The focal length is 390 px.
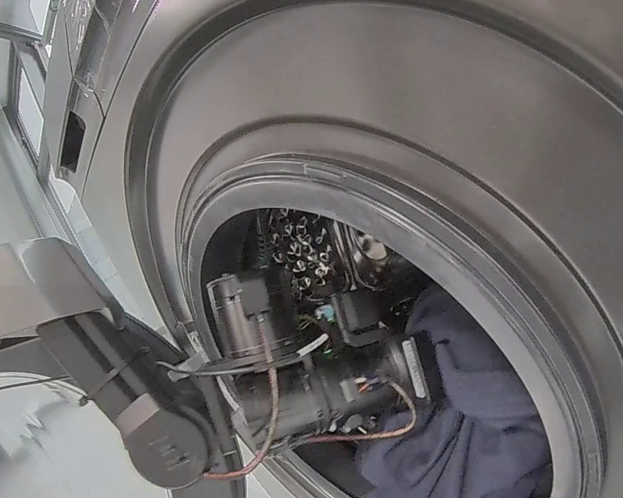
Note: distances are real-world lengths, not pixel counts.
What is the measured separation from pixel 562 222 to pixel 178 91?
0.193 m

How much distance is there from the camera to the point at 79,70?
247 mm

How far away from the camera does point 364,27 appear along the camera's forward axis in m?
0.117

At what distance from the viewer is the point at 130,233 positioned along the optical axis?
0.346 meters

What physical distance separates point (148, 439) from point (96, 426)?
176mm

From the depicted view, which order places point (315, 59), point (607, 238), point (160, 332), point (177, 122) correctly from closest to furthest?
point (607, 238), point (315, 59), point (177, 122), point (160, 332)

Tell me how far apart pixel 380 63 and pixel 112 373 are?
8.67 inches

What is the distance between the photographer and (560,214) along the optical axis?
0.330 ft

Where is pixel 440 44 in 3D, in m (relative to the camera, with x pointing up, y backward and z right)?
(0.060, -0.103, 0.035)

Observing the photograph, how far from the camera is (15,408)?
312mm

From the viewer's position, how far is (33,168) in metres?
3.328

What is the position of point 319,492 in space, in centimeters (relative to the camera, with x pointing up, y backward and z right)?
(-25.5, -35.5, 0.4)

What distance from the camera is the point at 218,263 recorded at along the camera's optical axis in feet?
0.959

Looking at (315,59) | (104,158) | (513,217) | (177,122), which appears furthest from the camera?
(104,158)

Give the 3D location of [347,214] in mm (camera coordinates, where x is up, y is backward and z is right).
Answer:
(14, -154, 14)

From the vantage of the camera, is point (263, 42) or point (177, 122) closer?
point (263, 42)

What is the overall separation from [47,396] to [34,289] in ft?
0.591

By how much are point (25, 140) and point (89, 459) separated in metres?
4.104

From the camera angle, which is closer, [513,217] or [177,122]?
[513,217]

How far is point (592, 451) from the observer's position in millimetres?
113

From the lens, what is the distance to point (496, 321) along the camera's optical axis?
12.5 centimetres

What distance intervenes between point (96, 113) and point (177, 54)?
0.131 m

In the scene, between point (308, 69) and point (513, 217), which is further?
point (308, 69)
